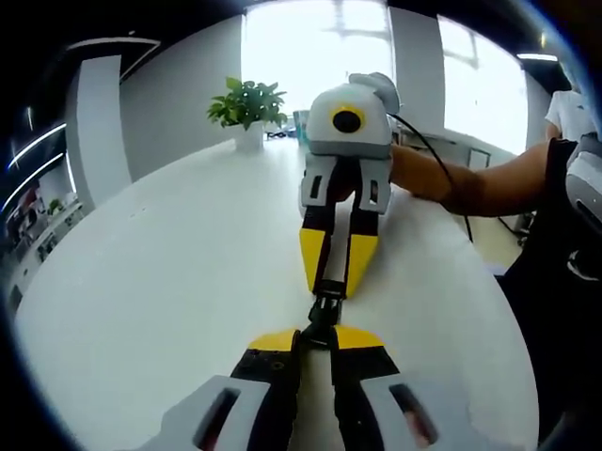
What's the camera depth reading for the black buckle seen at <323, 310>?
a: 8.3 centimetres
b: 13.5 centimetres
c: 22.0 centimetres
d: 5.1 centimetres
b: 13.5 centimetres
Relative to the surface at <375, 76>, how far back does the surface at <421, 129> sit?
a: 41.2 centimetres
b: 83.0 centimetres
c: 167.3 centimetres
d: 337.1 centimetres
c: 167.3 centimetres
Based on this photo, what's the distance between the black buckle seen at <323, 310> and the white table seen at <168, 282>?
a: 8.2 centimetres
b: 16.1 centimetres
b: 16.1 centimetres
Work out how far the surface at <421, 129> is from the surface at <325, 159>.
a: 237.9 centimetres
b: 480.1 centimetres
c: 117.9 centimetres
d: 58.4 centimetres
a: 237.9 centimetres
Please tell me whether the surface at <325, 159> or the surface at <362, 203> is farther from the camera.
a: the surface at <362, 203>
b: the surface at <325, 159>
b: the surface at <325, 159>
How far from the camera would you say the white table seen at <168, 282> is?
a: 16.7 centimetres
b: 26.4 centimetres
a: 16.7 centimetres
How far do you reckon the surface at <362, 203> is from the surface at <375, 76>?
a: 12.8 centimetres
b: 5.9 centimetres
c: 27.7 centimetres
a: 12.8 centimetres
